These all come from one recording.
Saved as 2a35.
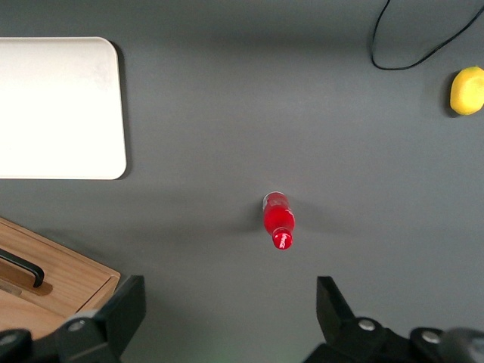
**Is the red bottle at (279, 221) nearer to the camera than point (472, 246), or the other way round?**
The red bottle at (279, 221).

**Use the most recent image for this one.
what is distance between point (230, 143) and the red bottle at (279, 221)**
Around 20.1cm.

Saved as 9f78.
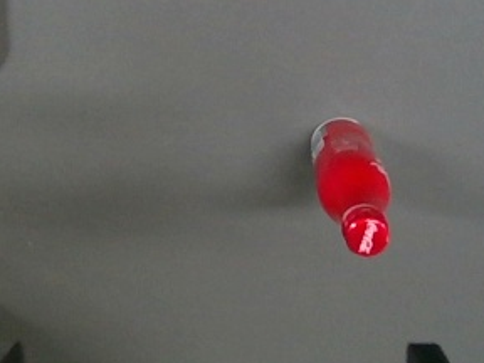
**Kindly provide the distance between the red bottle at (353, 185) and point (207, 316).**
Around 26.5cm.

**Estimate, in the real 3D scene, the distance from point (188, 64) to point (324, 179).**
Around 16.8cm.

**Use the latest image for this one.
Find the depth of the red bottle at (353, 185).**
Around 43.8cm.

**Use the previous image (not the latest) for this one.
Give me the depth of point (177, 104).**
Around 56.4cm.

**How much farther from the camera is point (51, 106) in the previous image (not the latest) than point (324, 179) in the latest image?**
10.1cm.

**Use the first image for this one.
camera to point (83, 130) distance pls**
Around 58.0cm.

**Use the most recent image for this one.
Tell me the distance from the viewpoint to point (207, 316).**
Around 64.3cm.

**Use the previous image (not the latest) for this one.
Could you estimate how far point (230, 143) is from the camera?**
Around 57.7cm.

